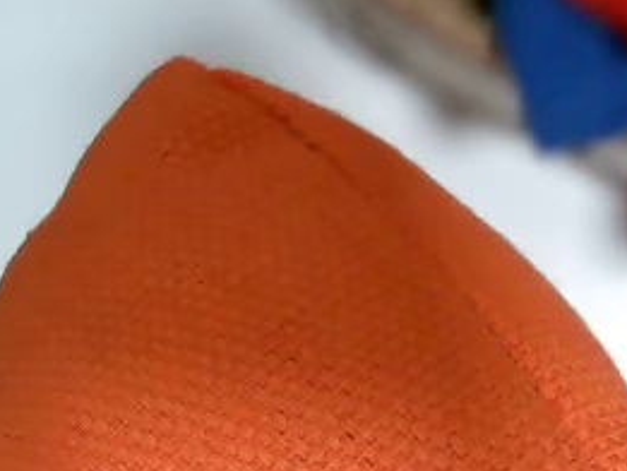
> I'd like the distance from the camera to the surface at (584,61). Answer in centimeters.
about 12.4 cm
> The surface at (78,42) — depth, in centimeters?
about 25.0 cm
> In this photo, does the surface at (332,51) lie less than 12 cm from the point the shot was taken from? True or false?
false
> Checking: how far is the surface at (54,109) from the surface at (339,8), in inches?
about 3.5 in
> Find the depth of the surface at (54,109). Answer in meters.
about 0.254 m
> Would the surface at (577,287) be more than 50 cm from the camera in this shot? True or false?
false
